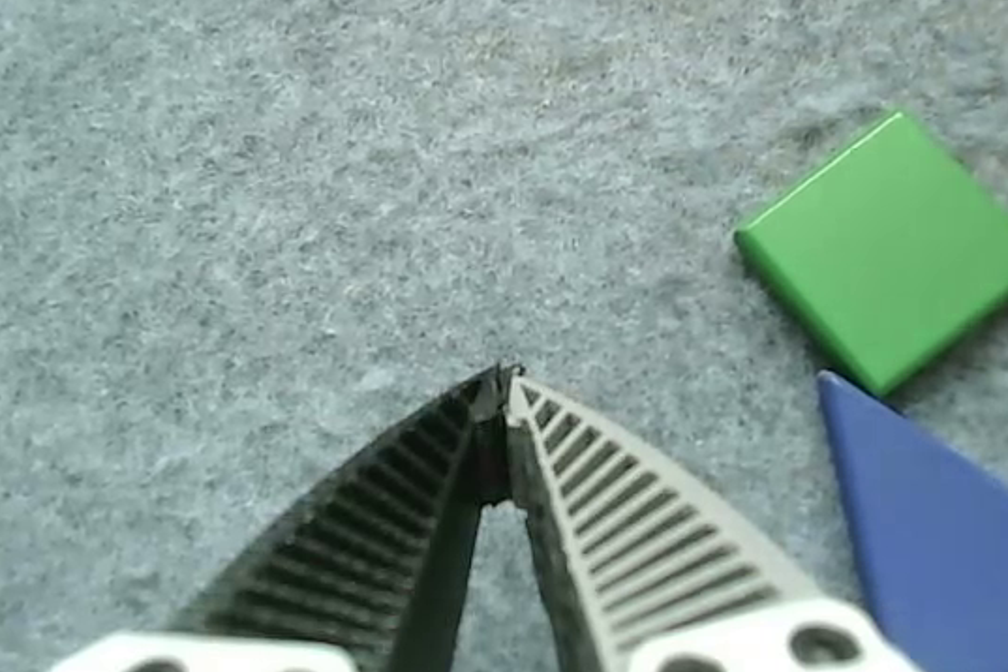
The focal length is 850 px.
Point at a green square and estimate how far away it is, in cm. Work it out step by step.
Location: (888, 250)
Endpoints: (802, 324), (973, 177)
Span in the image = sqrt((973 - 802)^2 + (324 - 177)^2) = 225 px
Real span ≈ 3.6 cm
Distance from the camera = focal length * real span / span in the image = 850 * 3.6 / 225 = 13.6 cm
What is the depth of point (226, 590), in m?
0.084
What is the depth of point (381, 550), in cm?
9.1
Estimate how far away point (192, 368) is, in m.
0.162
